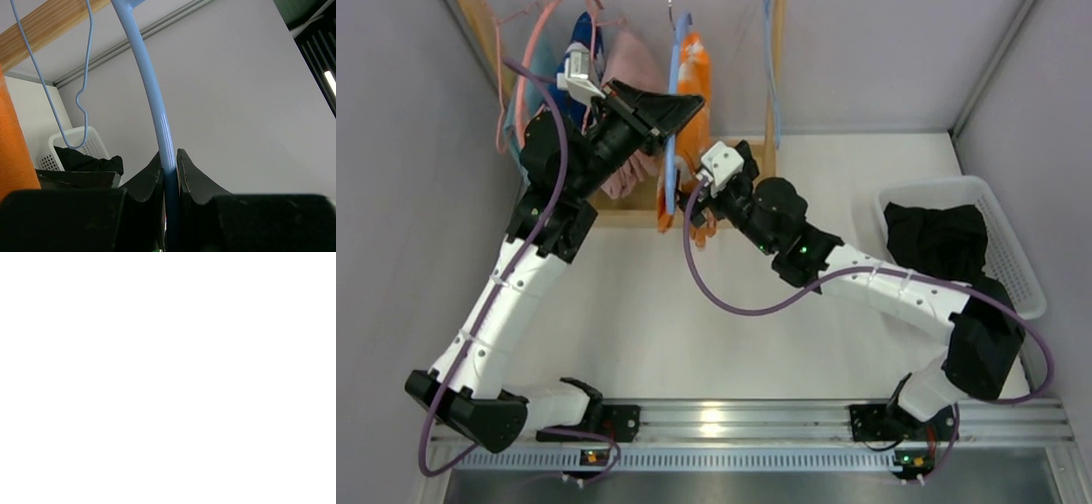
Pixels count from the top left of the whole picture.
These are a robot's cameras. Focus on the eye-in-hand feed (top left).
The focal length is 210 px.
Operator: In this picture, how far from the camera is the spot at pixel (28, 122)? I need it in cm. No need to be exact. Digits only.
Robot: 67
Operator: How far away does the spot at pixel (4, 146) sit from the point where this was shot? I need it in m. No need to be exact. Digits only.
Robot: 0.13
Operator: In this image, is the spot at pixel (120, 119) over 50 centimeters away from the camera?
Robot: Yes.
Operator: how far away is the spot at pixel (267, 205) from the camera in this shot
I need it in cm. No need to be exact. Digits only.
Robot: 3
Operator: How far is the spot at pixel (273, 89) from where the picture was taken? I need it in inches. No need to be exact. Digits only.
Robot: 29
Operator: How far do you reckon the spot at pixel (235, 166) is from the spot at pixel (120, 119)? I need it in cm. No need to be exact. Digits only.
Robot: 51
